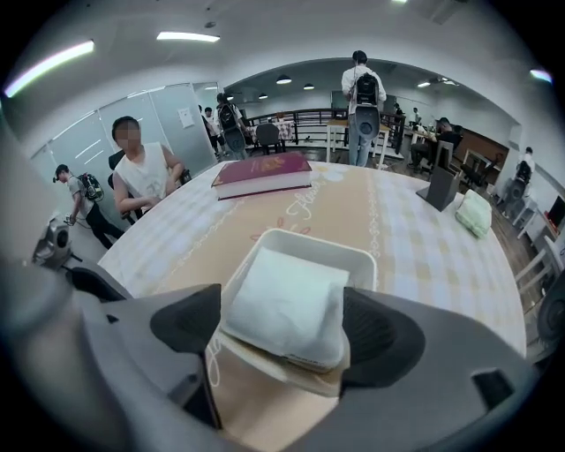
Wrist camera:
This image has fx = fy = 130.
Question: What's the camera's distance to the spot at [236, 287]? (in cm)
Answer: 12.4 centimetres.

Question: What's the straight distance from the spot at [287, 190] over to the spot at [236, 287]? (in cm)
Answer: Around 28.7 centimetres, point to point.

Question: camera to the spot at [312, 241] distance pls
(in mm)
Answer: Its depth is about 147 millimetres.

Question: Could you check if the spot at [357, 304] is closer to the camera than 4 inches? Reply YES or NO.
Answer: YES.

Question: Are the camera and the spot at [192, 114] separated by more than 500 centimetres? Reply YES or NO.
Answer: NO.

